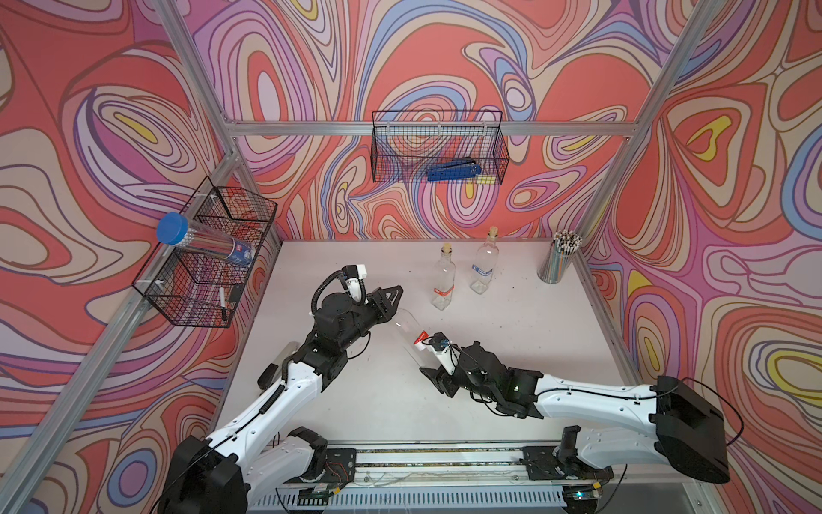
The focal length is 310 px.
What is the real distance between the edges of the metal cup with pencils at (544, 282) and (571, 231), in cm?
19.9
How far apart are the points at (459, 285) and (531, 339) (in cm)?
29.0
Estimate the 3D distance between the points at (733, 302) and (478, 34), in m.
0.829
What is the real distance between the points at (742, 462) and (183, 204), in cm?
133.5
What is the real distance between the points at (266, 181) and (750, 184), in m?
1.245
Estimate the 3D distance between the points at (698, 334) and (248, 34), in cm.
128.0
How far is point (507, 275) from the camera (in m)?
1.125
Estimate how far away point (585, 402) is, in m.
0.508
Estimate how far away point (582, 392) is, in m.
0.520
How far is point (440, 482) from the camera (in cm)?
73.3
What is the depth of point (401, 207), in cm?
115.5
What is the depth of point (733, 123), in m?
0.658
